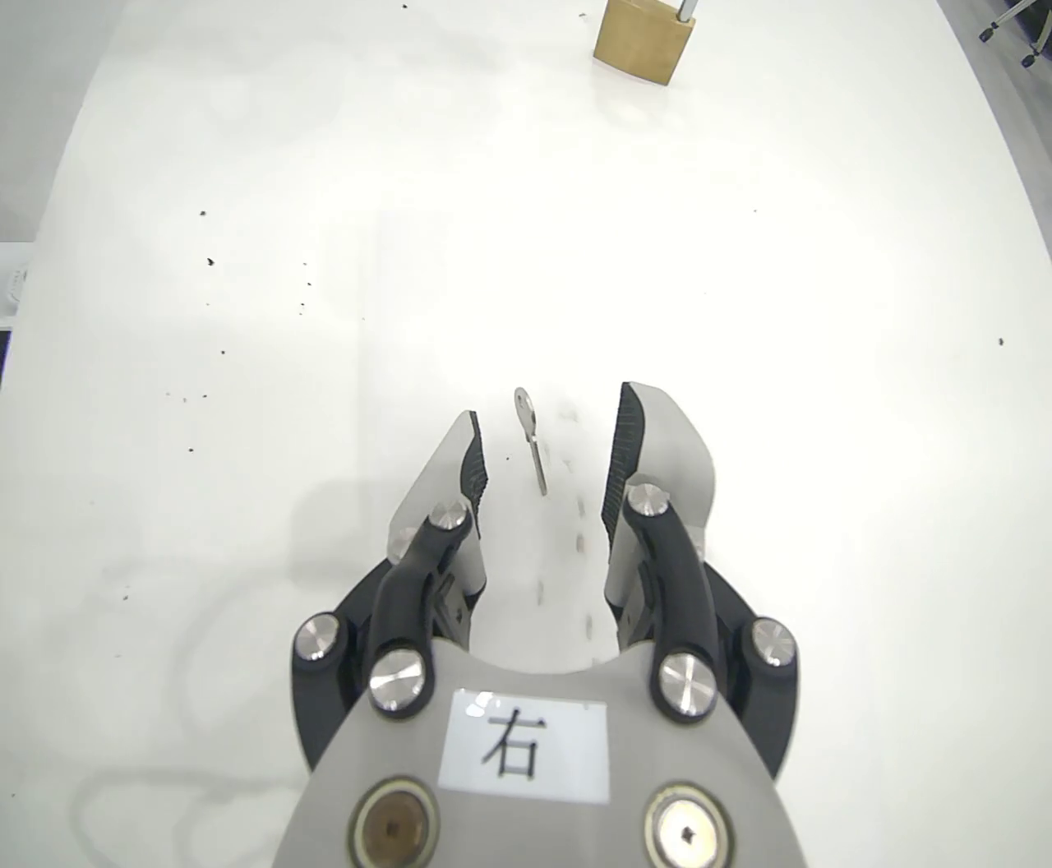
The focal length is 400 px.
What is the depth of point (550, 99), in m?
0.188
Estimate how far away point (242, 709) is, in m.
0.126
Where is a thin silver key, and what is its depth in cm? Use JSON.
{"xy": [529, 439], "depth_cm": 15.3}
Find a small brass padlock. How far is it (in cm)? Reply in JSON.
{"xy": [643, 39], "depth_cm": 18.8}
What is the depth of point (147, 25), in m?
0.186
